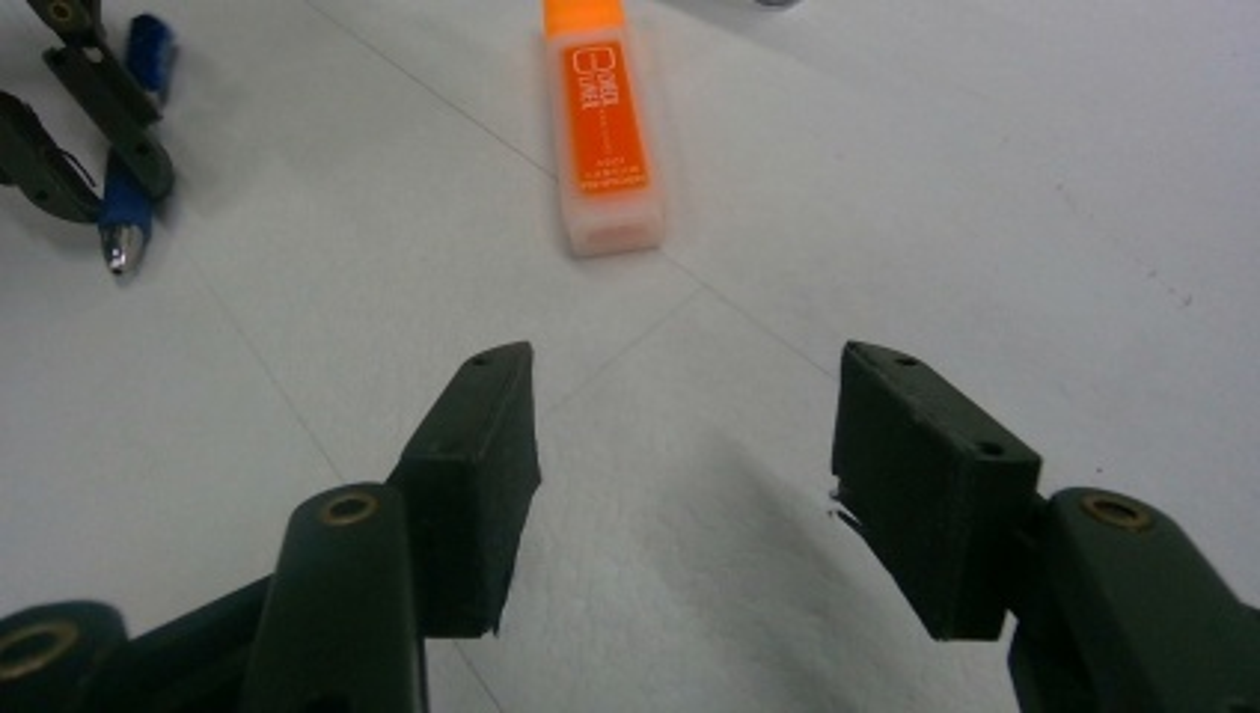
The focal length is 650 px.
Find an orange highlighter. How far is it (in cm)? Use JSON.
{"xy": [601, 141], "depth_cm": 17.0}
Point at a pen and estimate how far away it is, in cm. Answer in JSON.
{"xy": [129, 224], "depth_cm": 18.1}
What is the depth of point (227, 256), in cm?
18.3
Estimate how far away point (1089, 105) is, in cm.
18.5
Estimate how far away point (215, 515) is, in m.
0.138
